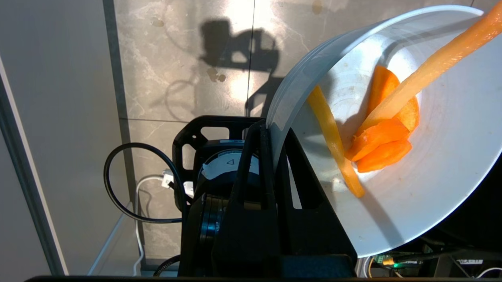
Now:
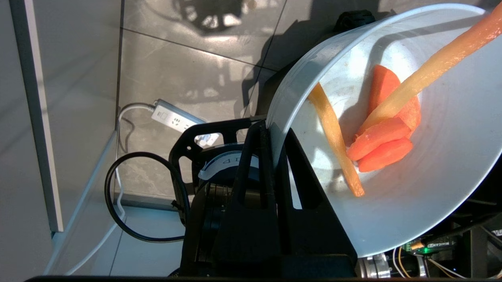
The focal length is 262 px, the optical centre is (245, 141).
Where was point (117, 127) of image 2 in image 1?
[133, 198]
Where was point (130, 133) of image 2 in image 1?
[149, 202]
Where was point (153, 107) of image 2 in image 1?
[162, 176]
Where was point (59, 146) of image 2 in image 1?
[63, 223]
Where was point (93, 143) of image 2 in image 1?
[105, 216]
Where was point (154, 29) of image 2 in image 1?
[151, 115]
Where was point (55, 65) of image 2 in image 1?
[53, 166]
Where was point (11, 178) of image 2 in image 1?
[17, 252]
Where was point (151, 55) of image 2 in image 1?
[153, 135]
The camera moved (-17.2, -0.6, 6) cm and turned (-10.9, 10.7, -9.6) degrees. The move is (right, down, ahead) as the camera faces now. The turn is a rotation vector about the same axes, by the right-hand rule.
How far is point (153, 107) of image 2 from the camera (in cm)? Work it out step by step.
Match in image 1: (162, 176)
Lens distortion: small
With the camera's turn undone = (162, 176) rotated by (10.9, -10.7, 9.6) degrees = (104, 107)
Disparity in x = 104 - 153 = -49 px
Pixels from centre = 104 - 245 = -141 px
Depth = (focal length · move right - pixels from centre · move ahead) / disparity = (262 · (-17.2) - (-141) · 6) / (-49) = (-4506.4 - (-846)) / (-49) = -3660.4 / (-49) = 74.7 cm
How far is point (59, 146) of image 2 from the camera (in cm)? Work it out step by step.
Match in image 1: (63, 223)
Lens distortion: small
With the camera's turn undone = (63, 223) rotated by (10.9, -10.7, 9.6) degrees = (-22, 140)
Disparity in x = -22 - 59 = -81 px
Pixels from centre = -22 - 245 = -267 px
Depth = (focal length · move right - pixels from centre · move ahead) / disparity = (262 · (-17.2) - (-267) · 6) / (-81) = (-4506.4 - (-1602)) / (-81) = -2904.4 / (-81) = 35.9 cm
